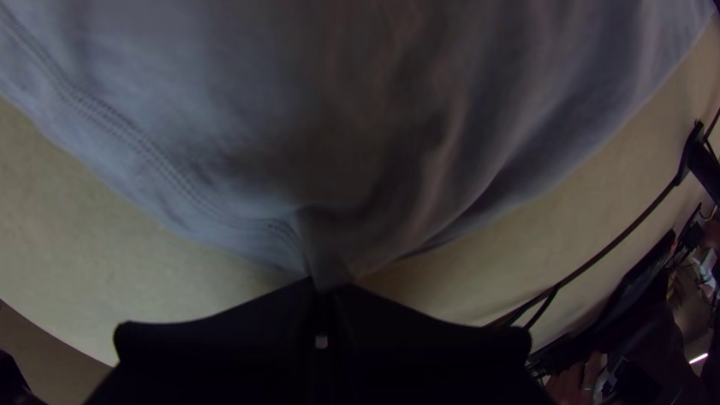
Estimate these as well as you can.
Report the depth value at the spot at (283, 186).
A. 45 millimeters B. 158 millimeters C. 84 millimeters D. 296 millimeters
C
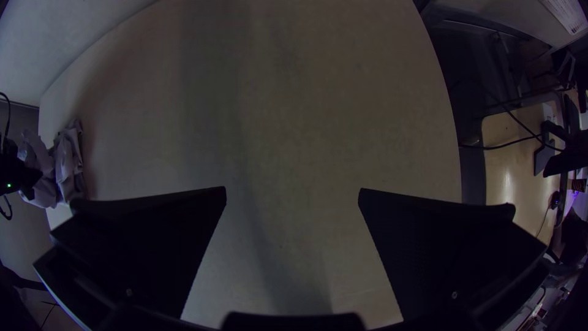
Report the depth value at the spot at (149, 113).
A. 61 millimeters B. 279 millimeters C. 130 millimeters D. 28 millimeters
B
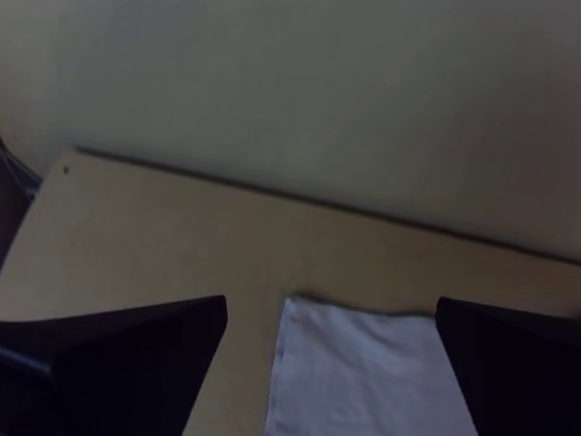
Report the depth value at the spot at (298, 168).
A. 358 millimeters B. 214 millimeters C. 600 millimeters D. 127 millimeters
A
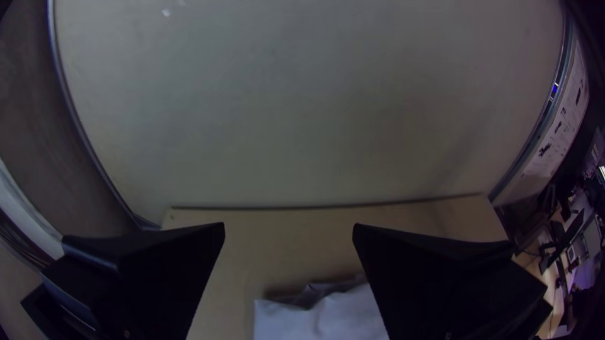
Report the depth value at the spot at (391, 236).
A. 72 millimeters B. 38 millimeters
A
